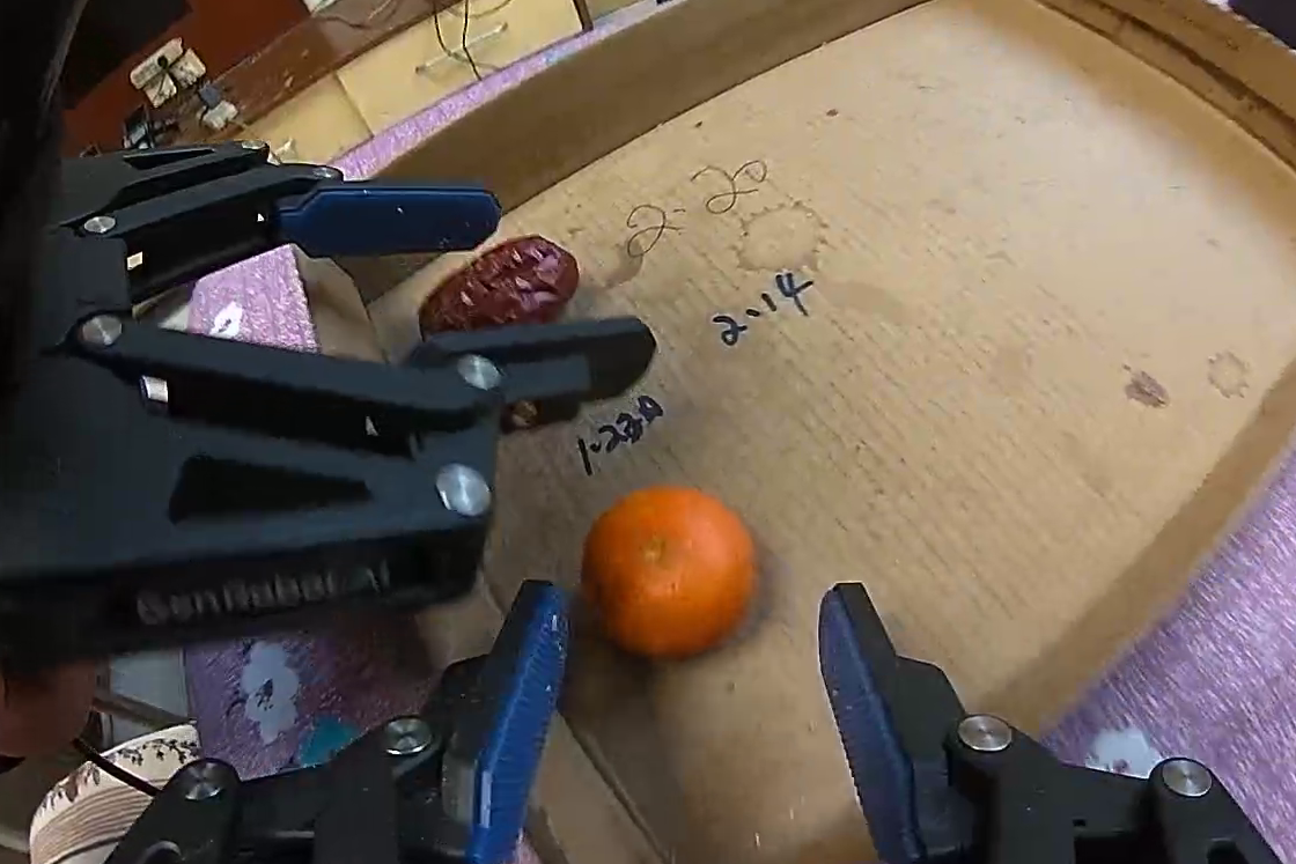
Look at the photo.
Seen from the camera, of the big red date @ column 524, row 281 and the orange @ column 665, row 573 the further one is the big red date.
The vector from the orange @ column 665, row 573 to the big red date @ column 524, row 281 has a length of 8.5 centimetres.
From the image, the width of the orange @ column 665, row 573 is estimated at 3.2 centimetres.
